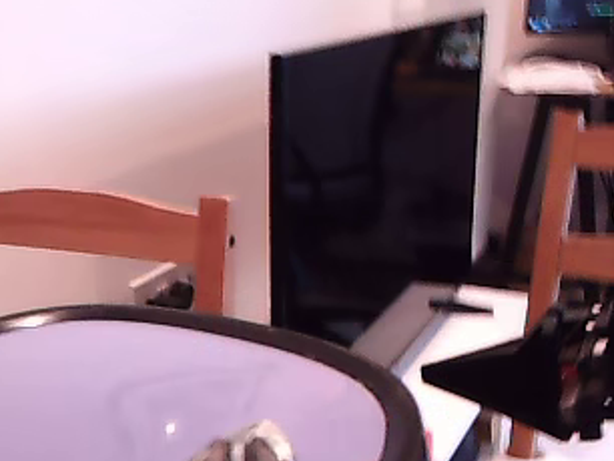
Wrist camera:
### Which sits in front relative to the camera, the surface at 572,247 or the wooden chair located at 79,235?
Going with the wooden chair located at 79,235.

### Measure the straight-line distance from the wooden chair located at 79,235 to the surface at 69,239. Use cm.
I'd say 1.2 centimetres.

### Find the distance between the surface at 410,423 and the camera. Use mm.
Maybe 299 millimetres.

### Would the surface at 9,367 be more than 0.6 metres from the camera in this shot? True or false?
False.

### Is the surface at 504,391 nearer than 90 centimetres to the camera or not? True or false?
True.

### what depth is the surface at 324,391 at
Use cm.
Looks like 32.8 centimetres.

